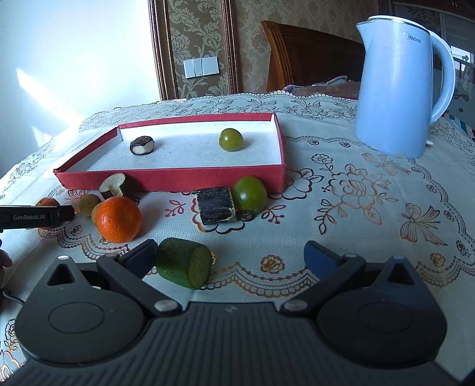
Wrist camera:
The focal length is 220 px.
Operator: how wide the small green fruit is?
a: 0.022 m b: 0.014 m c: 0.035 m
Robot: c
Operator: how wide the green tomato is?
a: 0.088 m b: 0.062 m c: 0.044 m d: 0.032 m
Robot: d
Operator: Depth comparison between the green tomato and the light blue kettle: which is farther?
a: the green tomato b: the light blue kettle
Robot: b
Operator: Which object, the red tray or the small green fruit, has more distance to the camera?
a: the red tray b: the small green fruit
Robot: b
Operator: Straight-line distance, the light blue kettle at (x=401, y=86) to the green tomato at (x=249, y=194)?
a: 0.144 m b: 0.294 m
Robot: b
